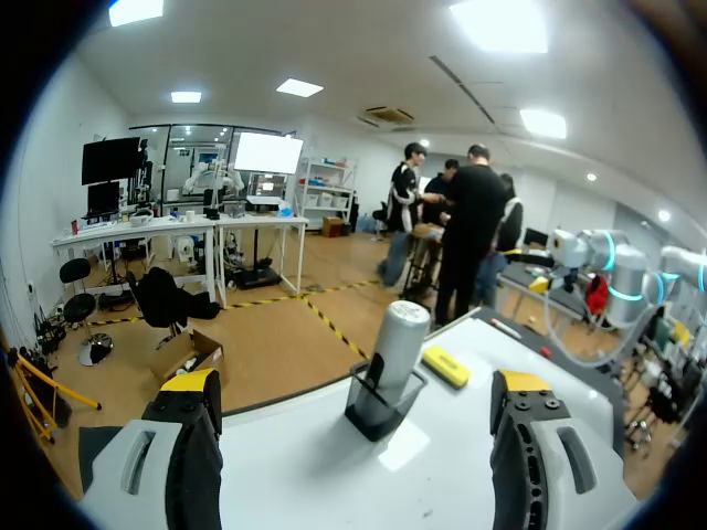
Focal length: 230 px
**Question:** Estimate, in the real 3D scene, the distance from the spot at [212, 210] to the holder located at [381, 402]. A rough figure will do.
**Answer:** Roughly 1.9 meters.

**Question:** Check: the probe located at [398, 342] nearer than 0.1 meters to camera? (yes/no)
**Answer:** No.

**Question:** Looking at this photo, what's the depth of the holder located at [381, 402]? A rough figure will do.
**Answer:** Roughly 0.2 meters.

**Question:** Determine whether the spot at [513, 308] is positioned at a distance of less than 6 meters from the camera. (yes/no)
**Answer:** Yes.

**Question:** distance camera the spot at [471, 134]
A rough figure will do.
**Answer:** Roughly 3.2 meters.

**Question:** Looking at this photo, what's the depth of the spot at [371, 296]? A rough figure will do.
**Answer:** Roughly 2.5 meters.

